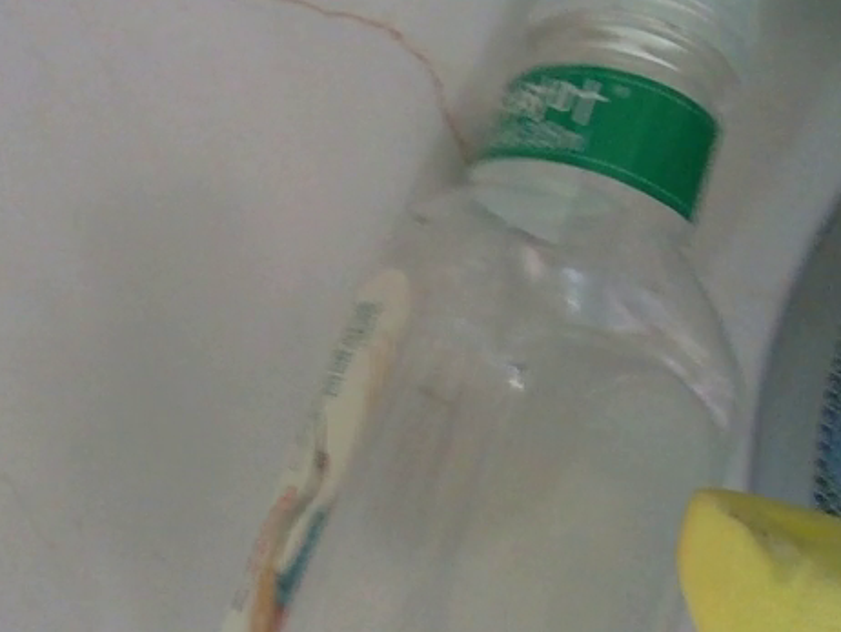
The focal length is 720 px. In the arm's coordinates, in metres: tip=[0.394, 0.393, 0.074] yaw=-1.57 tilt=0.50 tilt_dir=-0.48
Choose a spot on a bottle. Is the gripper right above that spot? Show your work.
Bottle: at (492, 563)
Going straight down, the gripper lands at: (268, 421)
Gap right in the image ≈ 0.026 m
Gap up in the image ≈ -0.010 m
Image right, in the arm's axes = (cos(yaw), sin(yaw)) = (cos(-1.57), sin(-1.57)) = (0.001, -1.000)
Image up, in the arm's axes = (-sin(yaw), cos(yaw)) = (1.000, 0.001)
Move = gap right × image right + gap up × image up = 0.026 × (0.001, -1.000) + (-0.010) × (1.000, 0.001) = (-0.010, -0.026) m
Target = tip + move = (0.394, 0.393) + (-0.010, -0.026) = (0.384, 0.367) m
Length of the move = √((-0.010)² + (-0.026)²) = 0.028 m
Lined up (within 0.02 m)? 0.028 ≥ 0.02, so no
